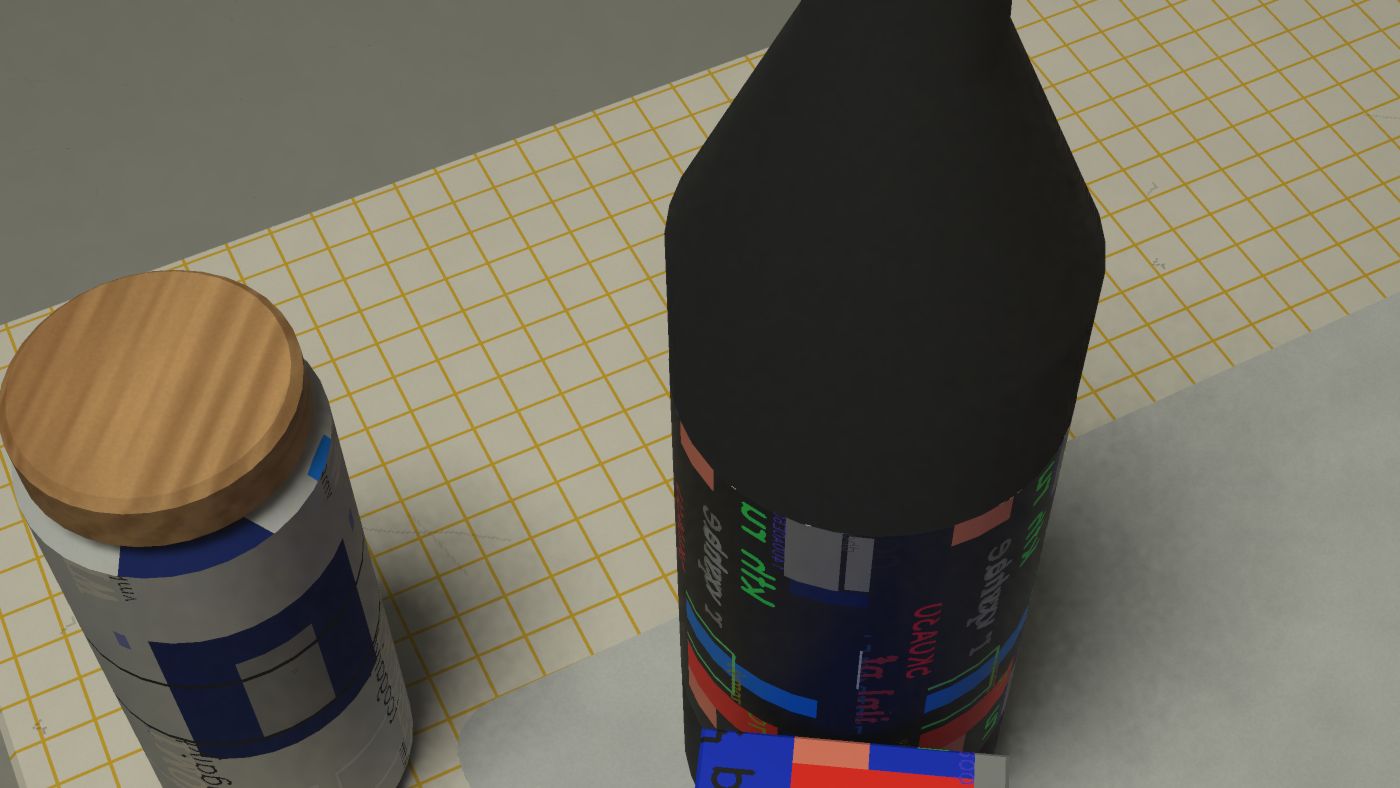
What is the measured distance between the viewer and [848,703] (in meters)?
0.41

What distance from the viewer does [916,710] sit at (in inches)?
16.45

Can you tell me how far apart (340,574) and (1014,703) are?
7.13 inches

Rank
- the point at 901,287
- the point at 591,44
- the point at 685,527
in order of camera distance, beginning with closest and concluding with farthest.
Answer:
the point at 901,287 → the point at 685,527 → the point at 591,44

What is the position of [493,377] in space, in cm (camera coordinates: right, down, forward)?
(-5.7, -0.5, 57.1)

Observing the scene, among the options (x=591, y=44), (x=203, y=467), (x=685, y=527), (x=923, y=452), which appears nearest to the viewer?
(x=923, y=452)

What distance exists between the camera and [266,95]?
6.300ft

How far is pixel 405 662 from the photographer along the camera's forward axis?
51.8cm

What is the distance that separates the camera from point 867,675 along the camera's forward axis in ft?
1.32

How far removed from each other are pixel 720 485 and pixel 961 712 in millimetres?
92

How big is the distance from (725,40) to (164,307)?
1.60m

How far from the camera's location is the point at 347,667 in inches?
17.22

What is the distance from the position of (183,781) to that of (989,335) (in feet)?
0.74

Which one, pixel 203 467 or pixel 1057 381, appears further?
pixel 203 467

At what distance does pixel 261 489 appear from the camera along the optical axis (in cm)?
37.8

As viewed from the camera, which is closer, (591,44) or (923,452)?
(923,452)

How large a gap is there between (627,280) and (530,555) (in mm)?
95

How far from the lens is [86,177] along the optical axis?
1.86 meters

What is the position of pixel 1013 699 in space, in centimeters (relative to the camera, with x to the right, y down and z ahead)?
(7.8, 7.6, 51.0)

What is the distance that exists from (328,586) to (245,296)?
0.06m

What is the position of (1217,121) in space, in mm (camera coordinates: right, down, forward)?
(157, -83, 625)

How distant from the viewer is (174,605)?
0.39m

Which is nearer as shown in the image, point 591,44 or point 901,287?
point 901,287
